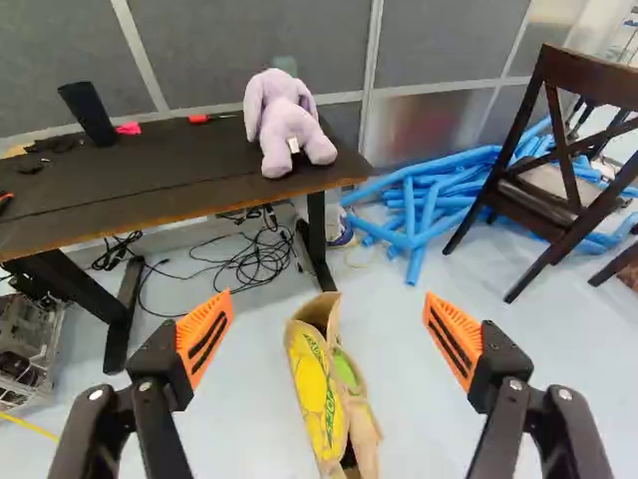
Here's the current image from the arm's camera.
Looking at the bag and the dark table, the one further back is the bag.
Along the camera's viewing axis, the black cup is 66 cm out.
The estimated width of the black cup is 8 cm.
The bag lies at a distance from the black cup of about 103 cm.
